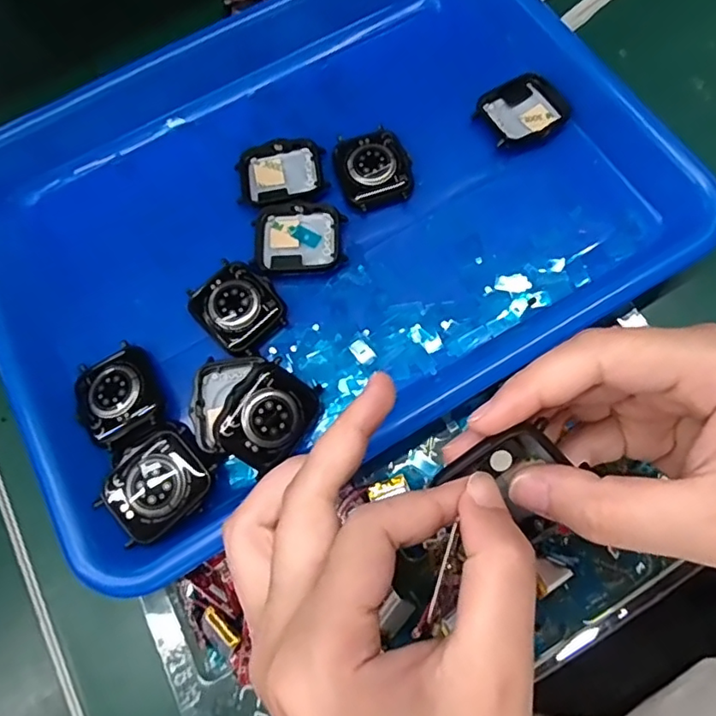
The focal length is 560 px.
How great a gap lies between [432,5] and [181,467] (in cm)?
28.9

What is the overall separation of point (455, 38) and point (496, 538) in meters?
0.281

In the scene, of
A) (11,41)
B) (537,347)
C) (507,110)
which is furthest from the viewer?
(11,41)

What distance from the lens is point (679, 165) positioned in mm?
265

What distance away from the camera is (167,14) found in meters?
1.046

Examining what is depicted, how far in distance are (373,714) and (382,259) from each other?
197mm

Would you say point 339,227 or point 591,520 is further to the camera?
point 339,227

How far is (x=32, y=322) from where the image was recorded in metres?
0.267

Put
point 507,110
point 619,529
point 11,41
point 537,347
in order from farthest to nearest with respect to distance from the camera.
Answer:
1. point 11,41
2. point 507,110
3. point 537,347
4. point 619,529

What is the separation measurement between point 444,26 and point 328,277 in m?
0.169

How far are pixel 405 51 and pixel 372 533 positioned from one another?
0.913 ft

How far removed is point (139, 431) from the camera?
0.252m

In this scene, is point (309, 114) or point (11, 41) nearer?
point (309, 114)

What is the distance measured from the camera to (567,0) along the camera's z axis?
0.347 m

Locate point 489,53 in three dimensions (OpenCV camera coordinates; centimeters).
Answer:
(7.4, -17.2, 30.4)

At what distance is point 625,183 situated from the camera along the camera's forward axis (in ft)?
0.943

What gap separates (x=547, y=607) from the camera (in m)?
0.246

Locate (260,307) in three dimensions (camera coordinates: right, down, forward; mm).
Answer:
(-47, -25, 270)

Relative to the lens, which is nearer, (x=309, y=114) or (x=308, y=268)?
(x=308, y=268)

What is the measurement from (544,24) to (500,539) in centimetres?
27.8

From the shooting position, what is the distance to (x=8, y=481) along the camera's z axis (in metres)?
0.285

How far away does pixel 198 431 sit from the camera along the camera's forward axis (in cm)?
25.4

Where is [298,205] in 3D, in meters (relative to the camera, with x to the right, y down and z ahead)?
(-0.030, -0.078, 0.283)
